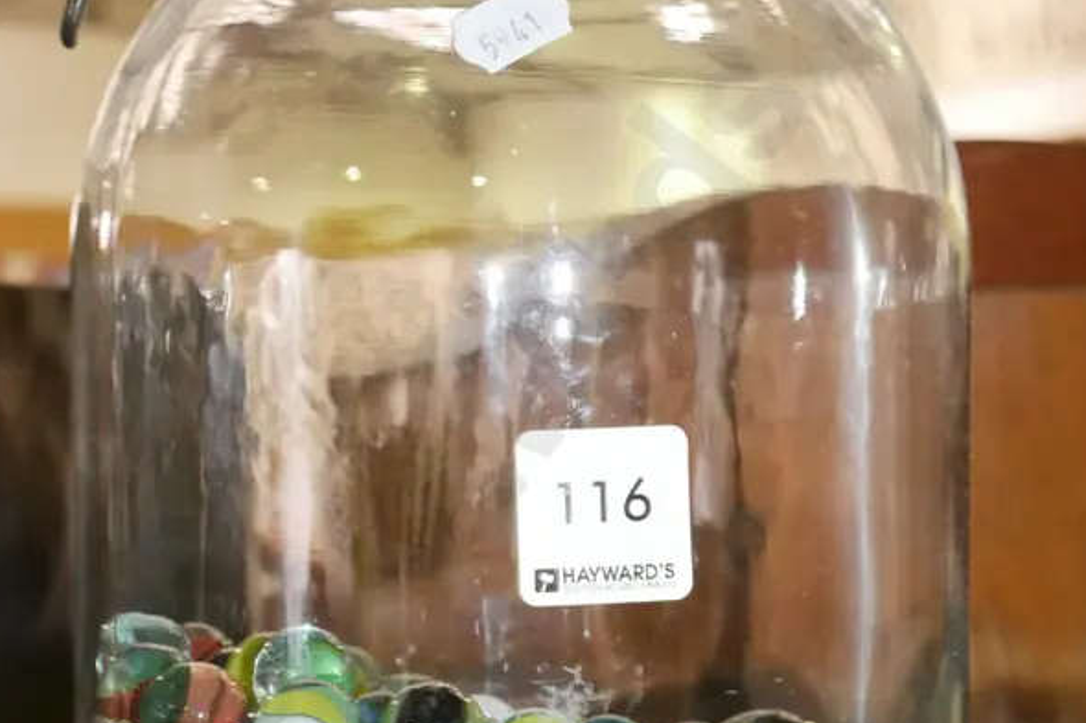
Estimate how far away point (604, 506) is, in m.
0.407
